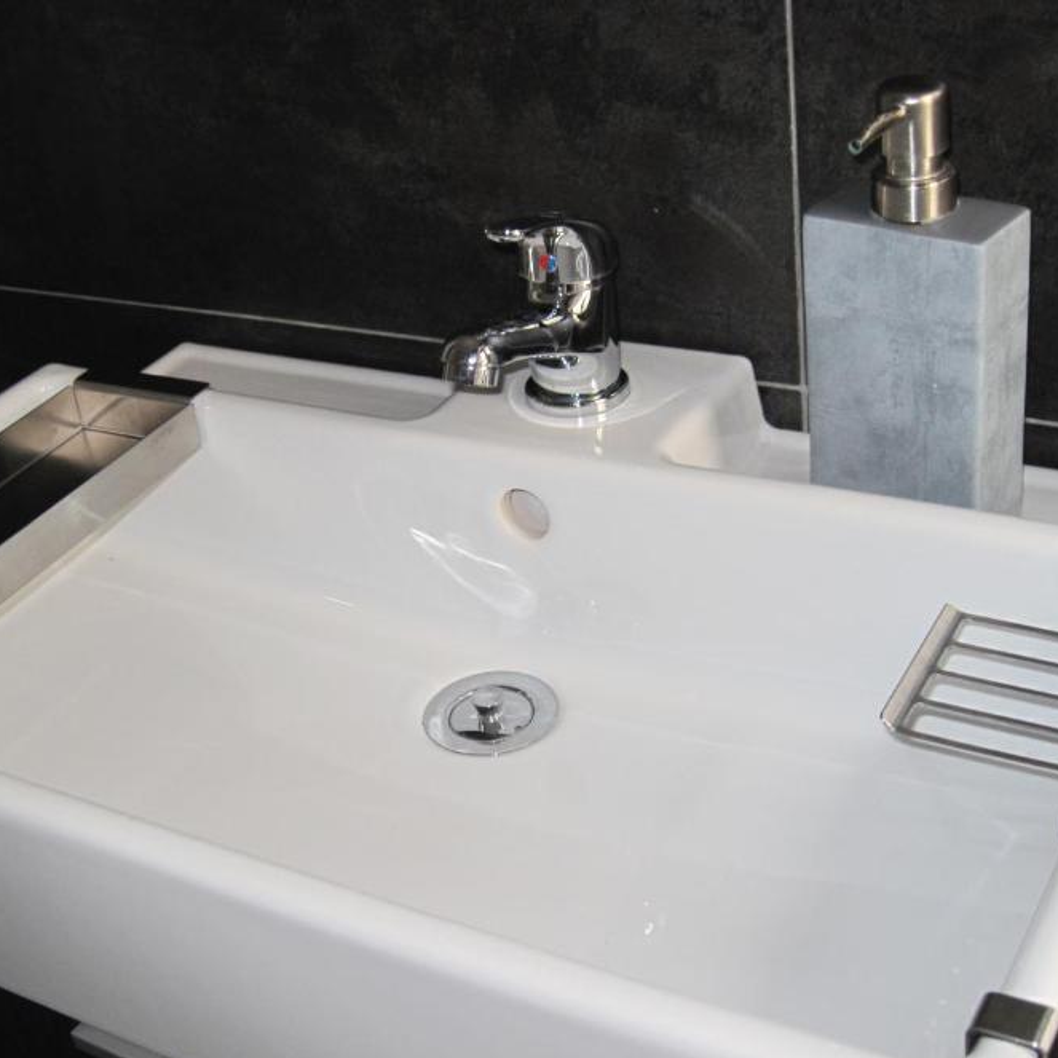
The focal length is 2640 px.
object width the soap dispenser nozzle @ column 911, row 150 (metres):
0.041
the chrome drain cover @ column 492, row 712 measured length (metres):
0.063
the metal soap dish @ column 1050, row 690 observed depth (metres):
1.108
